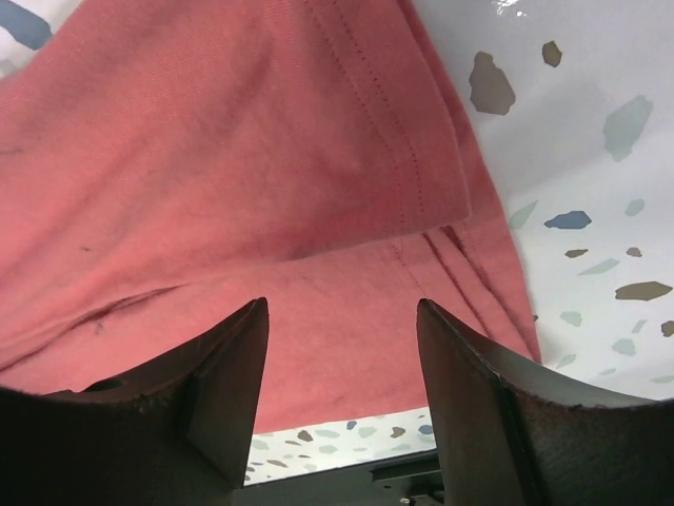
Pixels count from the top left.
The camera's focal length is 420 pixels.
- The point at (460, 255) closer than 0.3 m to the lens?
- Yes.
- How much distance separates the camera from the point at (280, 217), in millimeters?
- I'd say 162 mm.
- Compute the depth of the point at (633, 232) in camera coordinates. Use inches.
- About 6.1 in.
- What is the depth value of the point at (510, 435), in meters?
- Somewhere near 0.066 m.
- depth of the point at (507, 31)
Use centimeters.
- It's roughly 11.2 cm from the lens.
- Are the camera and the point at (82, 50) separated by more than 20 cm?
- No.
